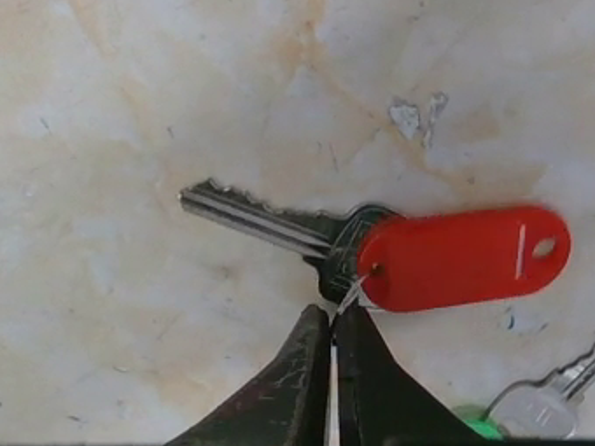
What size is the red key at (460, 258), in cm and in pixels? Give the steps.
Physical span ≈ 4.9 cm
Endpoints: (357, 268), (570, 248)
Span in the image = sqrt((570 - 357)^2 + (268 - 248)^2) = 214 px
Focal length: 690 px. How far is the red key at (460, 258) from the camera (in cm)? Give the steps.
Depth = focal length * physical span / span in the image = 690 * 4.9 / 214 = 15.8 cm
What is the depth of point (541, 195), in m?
0.150
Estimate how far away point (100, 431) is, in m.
0.160
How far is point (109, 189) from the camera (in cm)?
13.4
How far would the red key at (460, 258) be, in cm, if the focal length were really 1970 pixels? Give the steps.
Depth = focal length * physical span / span in the image = 1970 * 4.9 / 214 = 45.1 cm
